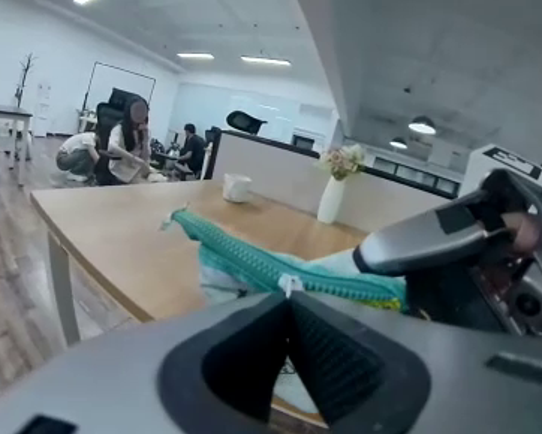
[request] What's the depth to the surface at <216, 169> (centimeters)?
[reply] 111.4
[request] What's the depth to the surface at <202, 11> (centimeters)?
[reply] 353.3
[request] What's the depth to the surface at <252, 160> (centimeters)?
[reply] 103.9
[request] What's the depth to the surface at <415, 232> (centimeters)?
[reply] 12.8
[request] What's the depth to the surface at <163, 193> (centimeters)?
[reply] 68.4
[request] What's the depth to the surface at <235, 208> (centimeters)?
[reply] 76.1
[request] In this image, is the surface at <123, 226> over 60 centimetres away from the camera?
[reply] No
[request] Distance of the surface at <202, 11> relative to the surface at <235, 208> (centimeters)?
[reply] 527.9
